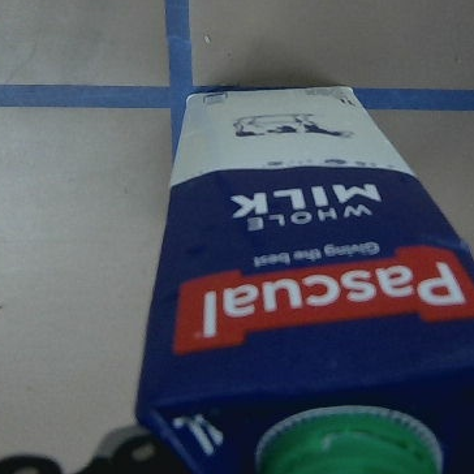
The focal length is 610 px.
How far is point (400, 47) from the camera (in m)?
0.270
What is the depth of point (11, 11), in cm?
25.3
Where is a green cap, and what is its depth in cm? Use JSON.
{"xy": [340, 443], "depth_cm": 10.7}
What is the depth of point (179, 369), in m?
0.113
